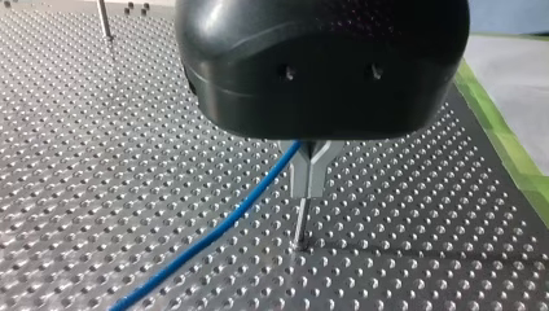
1. Which one is closer up, pixel [101, 130] or pixel [273, 263]?
Options: pixel [101, 130] | pixel [273, 263]
pixel [273, 263]
2. Which one is closer up, pixel [64, 292] or pixel [88, 211]?
Options: pixel [88, 211] | pixel [64, 292]
pixel [64, 292]
3. Which one is closer up, pixel [473, 66] or pixel [464, 230]?
Options: pixel [464, 230] | pixel [473, 66]
pixel [464, 230]
4. Pixel [355, 275] is how far from the camera?
Options: 23.6 cm | 33.6 cm | 16.6 cm | 11.6 cm
33.6 cm
